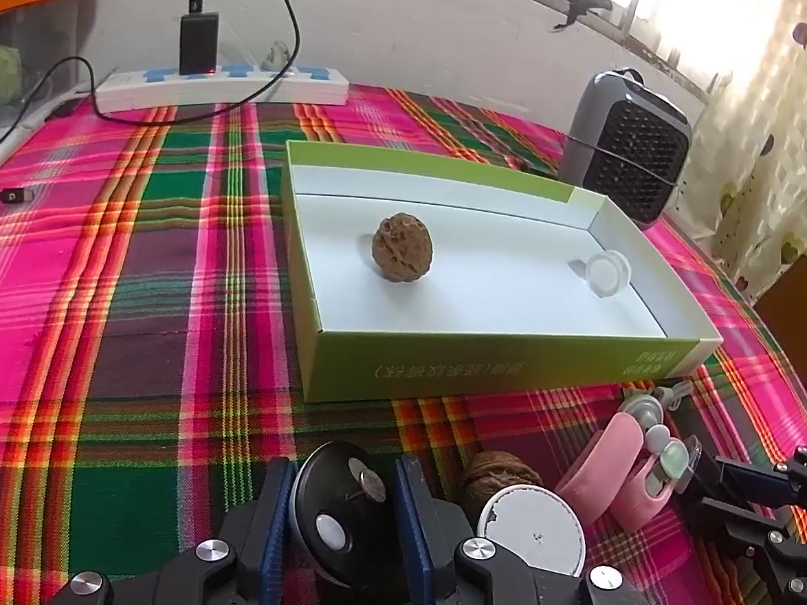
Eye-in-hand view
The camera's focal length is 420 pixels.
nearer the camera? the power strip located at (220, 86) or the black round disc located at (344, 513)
the black round disc
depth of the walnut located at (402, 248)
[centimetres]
18.0 centimetres
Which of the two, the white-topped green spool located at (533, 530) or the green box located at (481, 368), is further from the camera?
the green box
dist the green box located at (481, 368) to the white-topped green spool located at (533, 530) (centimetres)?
6.5 centimetres
